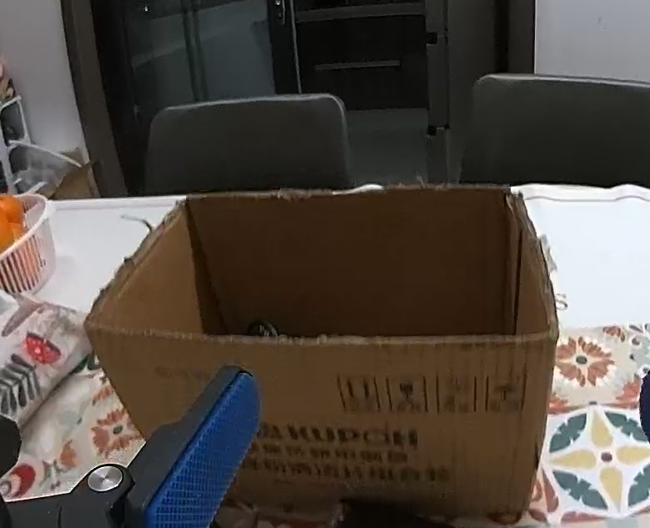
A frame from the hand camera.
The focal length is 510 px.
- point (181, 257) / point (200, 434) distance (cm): 27.2
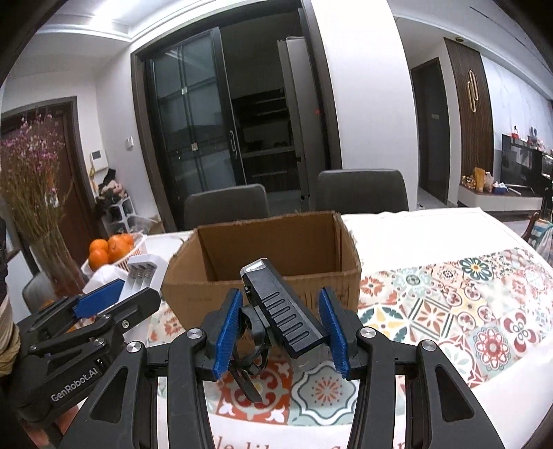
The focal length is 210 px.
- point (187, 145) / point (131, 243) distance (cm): 120.9
